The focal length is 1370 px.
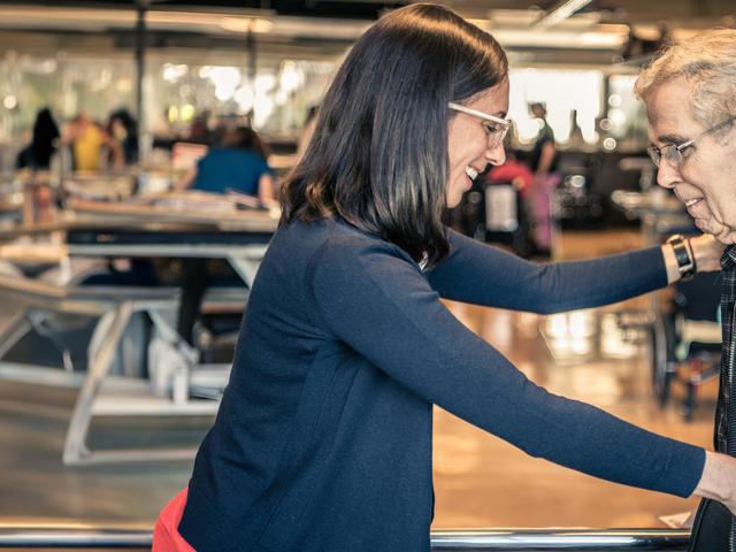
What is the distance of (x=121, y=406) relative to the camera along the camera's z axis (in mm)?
5144

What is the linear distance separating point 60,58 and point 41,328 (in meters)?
12.7

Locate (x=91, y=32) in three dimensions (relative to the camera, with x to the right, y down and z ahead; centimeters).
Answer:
(-375, -330, 1839)

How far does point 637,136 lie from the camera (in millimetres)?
20338

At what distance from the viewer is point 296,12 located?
1756 cm

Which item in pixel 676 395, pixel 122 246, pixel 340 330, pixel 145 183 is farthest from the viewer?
pixel 145 183

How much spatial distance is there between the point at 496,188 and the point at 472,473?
7.89 metres

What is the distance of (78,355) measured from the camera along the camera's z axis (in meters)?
6.43

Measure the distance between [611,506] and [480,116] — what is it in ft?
10.3

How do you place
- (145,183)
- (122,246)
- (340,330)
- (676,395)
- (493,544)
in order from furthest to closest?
(145,183) → (676,395) → (122,246) → (493,544) → (340,330)

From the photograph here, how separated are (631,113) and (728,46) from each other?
1907 centimetres

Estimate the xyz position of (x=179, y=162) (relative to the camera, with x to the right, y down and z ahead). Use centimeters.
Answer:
(-130, -78, 940)

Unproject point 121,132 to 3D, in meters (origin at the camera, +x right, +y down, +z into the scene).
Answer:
(-2.57, -1.49, 14.12)

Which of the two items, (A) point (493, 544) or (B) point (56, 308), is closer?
(A) point (493, 544)

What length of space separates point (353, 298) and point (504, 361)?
18cm

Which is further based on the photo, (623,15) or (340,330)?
(623,15)

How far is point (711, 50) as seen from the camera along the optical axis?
1597 mm

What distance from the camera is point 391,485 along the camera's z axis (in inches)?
59.9

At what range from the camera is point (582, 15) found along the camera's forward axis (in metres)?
17.7

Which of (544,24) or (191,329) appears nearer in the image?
(191,329)

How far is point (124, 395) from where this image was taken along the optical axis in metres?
5.54

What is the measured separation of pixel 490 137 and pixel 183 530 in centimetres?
59

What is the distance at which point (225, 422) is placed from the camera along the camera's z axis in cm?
160
